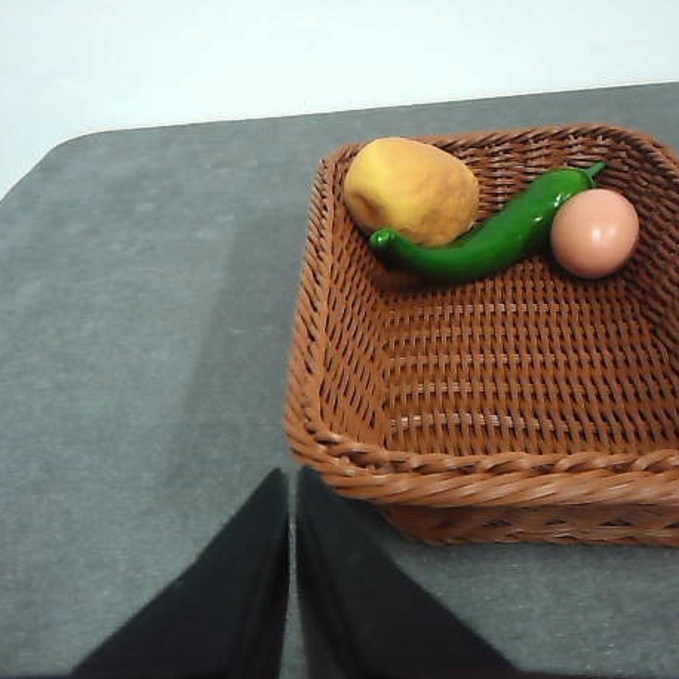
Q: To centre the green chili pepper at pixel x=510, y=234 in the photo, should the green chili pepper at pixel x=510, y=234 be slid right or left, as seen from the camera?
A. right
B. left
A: B. left
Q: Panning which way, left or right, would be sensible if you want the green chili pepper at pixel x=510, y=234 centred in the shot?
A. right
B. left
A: A. right
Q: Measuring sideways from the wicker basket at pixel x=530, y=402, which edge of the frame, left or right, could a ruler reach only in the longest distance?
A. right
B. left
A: B. left
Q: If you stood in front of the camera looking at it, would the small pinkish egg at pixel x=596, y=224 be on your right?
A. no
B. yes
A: A. no
